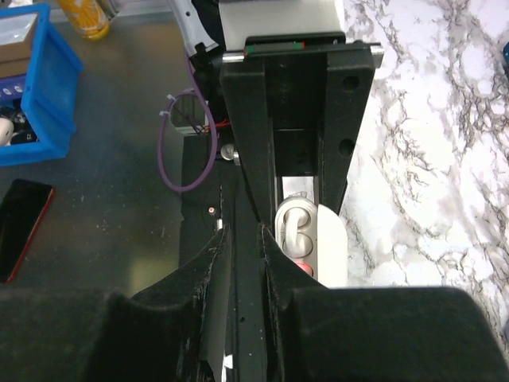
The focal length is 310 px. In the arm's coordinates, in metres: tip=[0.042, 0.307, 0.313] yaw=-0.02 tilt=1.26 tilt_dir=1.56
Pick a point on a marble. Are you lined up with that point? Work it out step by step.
Marble: pixel (425, 211)
Spot straight below the gripper: (265, 289)
Offset right in the image ≈ 0.235 m
Offset up in the image ≈ 0.103 m
Image right, in the arm's axes = (cos(yaw), sin(yaw)) = (cos(-0.02), sin(-0.02)) = (1.000, -0.020)
Image up, in the arm's axes = (-sin(yaw), cos(yaw)) = (0.020, 1.000)
Move = offset right · image right + offset up · image up = 0.235 · (1.000, -0.020) + 0.103 · (0.020, 1.000) = (0.237, 0.098) m
Target = tip + move = (0.042, 0.307) + (0.237, 0.098) = (0.279, 0.405) m
Distance to move = √(0.237² + 0.098²) = 0.256 m
Lined up (within 0.02 m)? 0.256 ≥ 0.02, so no
